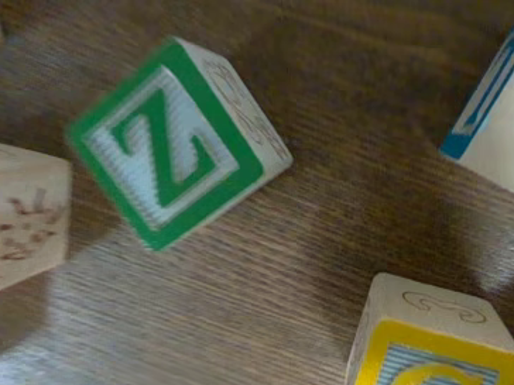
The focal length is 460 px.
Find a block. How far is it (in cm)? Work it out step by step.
Position in the image: (178, 145)
Edges: (131, 78), (227, 208)
Size in the image = sqrt((227 - 131)**2 + (208 - 78)**2) = 162 px
Real size ~ 3.0 cm
Depth = focal length * real size / size in the image = 460 * 3.0 / 162 = 8.5 cm
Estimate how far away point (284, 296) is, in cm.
12.5
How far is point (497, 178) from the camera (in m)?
0.081
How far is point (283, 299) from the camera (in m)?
0.125
